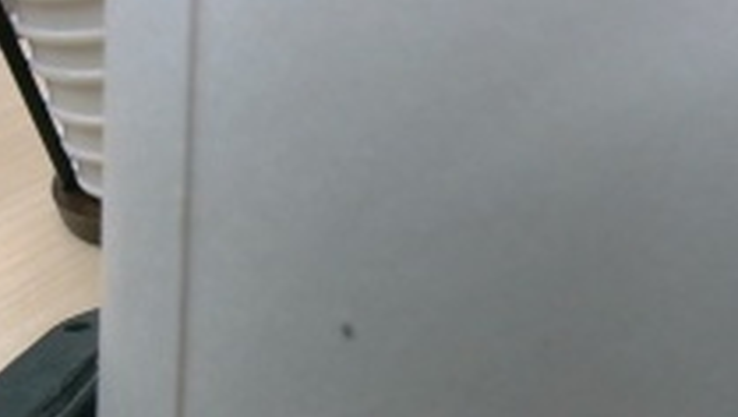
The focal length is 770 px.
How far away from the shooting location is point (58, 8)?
0.843ft

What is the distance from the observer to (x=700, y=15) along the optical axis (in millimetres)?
49

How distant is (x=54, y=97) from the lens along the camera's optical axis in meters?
0.28

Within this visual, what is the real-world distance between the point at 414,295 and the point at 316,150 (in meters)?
0.01

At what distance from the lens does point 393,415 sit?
0.05 m

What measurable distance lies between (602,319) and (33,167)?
0.36m

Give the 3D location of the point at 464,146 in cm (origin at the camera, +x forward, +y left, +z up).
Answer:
(5.1, -0.6, 0.4)

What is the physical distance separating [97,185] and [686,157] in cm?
27.3

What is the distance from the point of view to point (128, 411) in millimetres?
64

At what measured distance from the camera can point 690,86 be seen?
0.161 feet

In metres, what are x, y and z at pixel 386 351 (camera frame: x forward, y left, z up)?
(0.052, -0.001, -0.010)

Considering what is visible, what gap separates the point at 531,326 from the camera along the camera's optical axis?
5.0cm

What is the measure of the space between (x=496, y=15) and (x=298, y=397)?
0.096 feet

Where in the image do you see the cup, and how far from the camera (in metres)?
[552, 259], 0.050 metres

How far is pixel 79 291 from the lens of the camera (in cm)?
27.2
